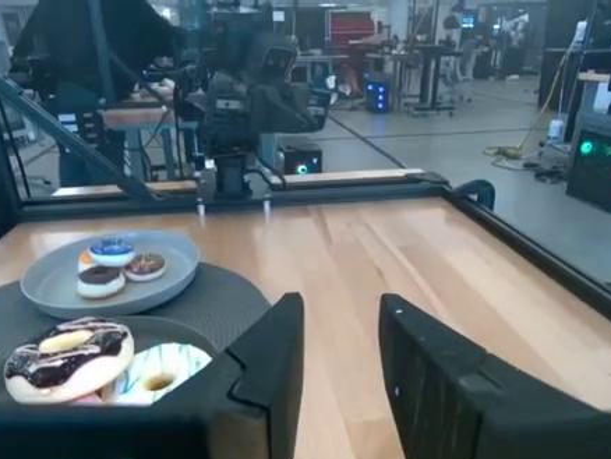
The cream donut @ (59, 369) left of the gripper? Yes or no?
Yes
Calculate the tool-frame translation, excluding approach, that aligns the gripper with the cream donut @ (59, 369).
Go 6.3in left and 4.4in down.
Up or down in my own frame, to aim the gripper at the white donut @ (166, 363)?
It's down in the gripper's frame.
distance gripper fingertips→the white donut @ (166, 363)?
Around 10.2in to the white donut @ (166, 363).
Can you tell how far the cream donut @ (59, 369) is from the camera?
Looks like 11.0in.
